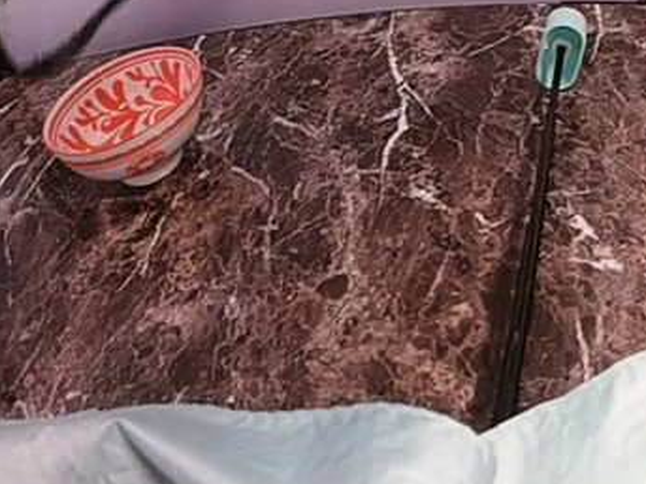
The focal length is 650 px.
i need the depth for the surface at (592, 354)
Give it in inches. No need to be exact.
approximately 11 in
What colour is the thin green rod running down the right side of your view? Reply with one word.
Black
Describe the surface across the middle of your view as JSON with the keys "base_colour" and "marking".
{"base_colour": "dark reddish brown", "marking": "pale marble-like veins"}
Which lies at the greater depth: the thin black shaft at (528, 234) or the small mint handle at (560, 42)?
the small mint handle
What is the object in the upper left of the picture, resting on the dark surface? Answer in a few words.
A patterned bowl
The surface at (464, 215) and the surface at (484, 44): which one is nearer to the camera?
the surface at (464, 215)
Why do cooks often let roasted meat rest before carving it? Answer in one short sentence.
Resting helps the meat hold on to its juices when it is cut.
